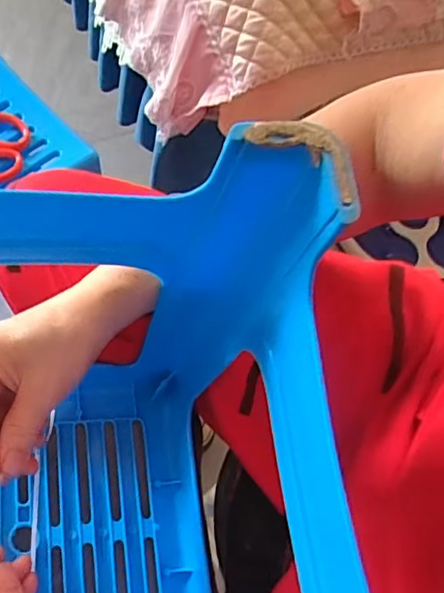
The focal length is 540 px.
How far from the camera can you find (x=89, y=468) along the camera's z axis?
44.7cm

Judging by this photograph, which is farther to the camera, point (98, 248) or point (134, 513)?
point (134, 513)

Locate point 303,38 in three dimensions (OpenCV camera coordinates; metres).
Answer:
(0.078, -0.282, 0.659)

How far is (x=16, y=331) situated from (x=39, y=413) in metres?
0.052

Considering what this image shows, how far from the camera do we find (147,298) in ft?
1.142

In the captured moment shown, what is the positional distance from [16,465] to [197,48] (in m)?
0.534

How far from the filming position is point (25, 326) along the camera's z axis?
304 millimetres

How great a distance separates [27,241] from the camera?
0.932ft

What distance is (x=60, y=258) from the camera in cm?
29.8

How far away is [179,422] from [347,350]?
151mm

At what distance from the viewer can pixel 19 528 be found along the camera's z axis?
40.9 centimetres

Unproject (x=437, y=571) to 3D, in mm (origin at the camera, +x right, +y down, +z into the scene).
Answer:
(112, 152, 315)

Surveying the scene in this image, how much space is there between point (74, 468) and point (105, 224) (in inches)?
10.05

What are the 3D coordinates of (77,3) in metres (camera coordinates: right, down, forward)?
(-0.251, -0.481, 0.909)

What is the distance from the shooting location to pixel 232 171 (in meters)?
0.255

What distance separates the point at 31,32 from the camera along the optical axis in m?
1.127

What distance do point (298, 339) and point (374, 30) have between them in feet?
1.823

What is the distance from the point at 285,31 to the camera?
2.103ft

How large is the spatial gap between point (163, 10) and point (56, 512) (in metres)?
0.562
